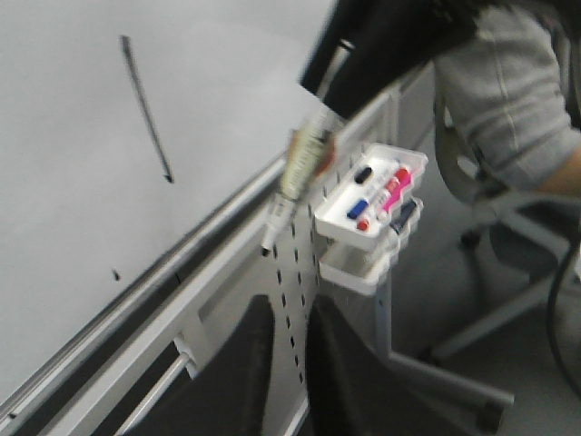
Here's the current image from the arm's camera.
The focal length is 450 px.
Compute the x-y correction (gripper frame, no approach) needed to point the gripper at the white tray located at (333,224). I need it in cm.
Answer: It's 5.8 centimeters right and 14.9 centimeters down in the gripper's frame.
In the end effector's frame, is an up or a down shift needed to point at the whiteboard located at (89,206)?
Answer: Move the gripper down.
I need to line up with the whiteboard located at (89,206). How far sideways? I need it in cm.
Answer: Just about 11.7 centimeters left.
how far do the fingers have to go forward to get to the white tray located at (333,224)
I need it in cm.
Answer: 40.5 centimeters from the fingertips.
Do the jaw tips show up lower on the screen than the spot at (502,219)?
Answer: Yes.
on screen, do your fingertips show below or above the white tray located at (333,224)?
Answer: The fingertips appear below the white tray located at (333,224) in the camera image.
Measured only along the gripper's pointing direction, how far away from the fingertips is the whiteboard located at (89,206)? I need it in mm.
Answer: 153 millimeters in the pointing direction.
